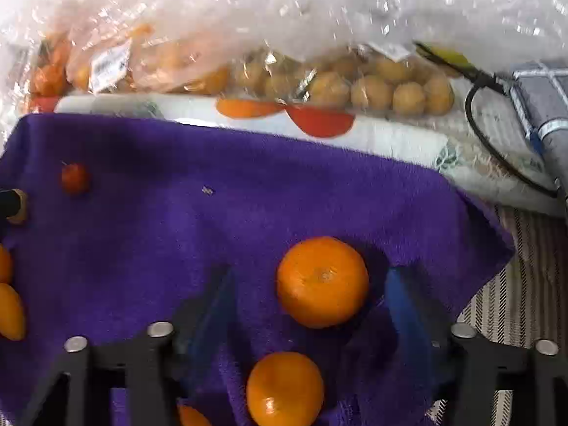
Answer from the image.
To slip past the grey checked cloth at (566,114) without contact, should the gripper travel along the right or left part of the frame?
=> Left.
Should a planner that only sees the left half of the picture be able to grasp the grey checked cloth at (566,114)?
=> No.
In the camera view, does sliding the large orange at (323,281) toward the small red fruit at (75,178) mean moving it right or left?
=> Left.
